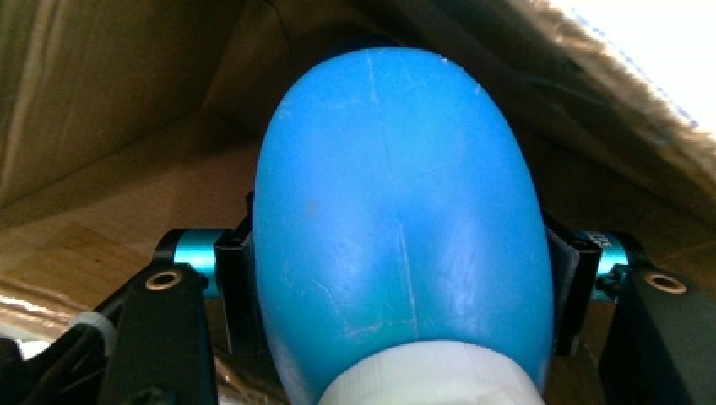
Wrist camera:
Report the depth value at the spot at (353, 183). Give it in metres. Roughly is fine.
0.07m.

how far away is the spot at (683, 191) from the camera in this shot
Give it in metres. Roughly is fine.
0.08m.

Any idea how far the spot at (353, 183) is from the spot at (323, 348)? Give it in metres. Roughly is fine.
0.03m.

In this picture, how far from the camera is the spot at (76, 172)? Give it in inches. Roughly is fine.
4in.

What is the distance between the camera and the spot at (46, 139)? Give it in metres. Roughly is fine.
0.08m.

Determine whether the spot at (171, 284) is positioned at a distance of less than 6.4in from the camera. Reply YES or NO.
YES.

